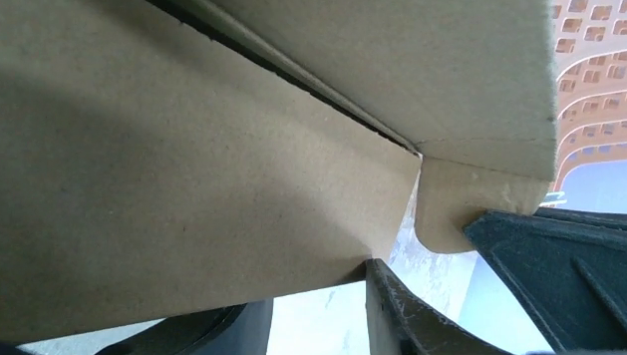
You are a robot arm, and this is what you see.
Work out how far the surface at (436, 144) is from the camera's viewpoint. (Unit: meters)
The depth is 0.144 m.
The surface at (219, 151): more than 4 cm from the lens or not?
Yes.
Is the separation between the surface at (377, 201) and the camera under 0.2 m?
Yes.
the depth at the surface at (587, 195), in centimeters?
I'd say 63.6 cm.
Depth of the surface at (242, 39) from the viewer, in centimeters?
About 8.8 cm.
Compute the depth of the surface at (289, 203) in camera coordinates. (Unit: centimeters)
It's 10.5 cm away.
